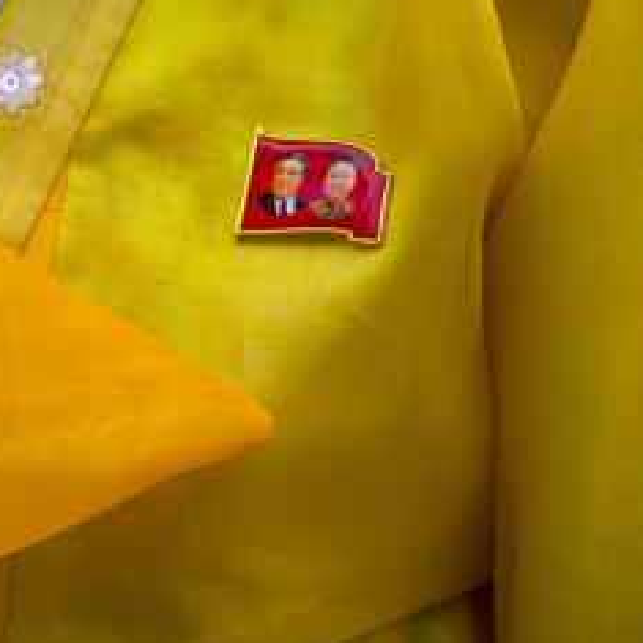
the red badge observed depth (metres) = 0.419
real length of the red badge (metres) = 0.028
